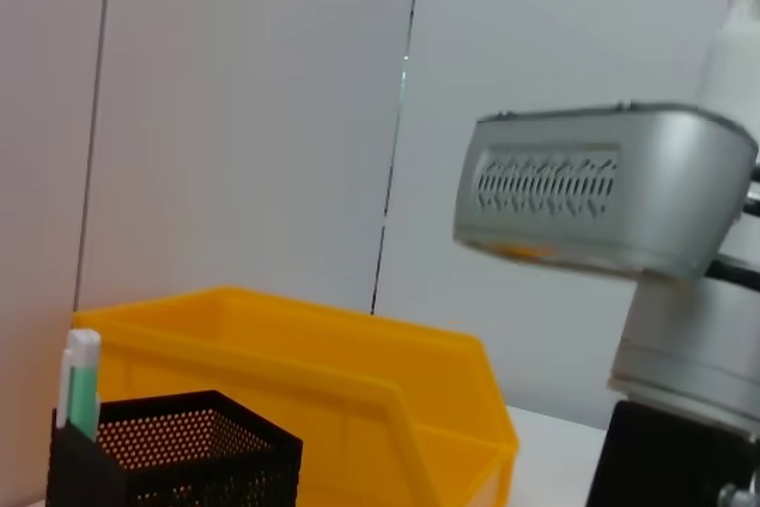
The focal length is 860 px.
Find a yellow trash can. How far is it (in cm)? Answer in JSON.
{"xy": [353, 376], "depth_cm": 40.2}
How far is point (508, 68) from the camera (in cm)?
82.9
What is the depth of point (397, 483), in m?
0.401
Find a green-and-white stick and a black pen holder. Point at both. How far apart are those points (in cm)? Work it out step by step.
Green-and-white stick: pixel (78, 382), depth ≈ 32.2 cm
Black pen holder: pixel (183, 487), depth ≈ 30.3 cm
Offset across the image ≈ 5.6 cm
Depth offset = 32.2 − 30.3 = 1.9 cm
Total distance = √(offset across the image² + depth offset²) = √(5.6² + 1.9²) = 5.9 cm
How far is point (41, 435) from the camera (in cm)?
49.5
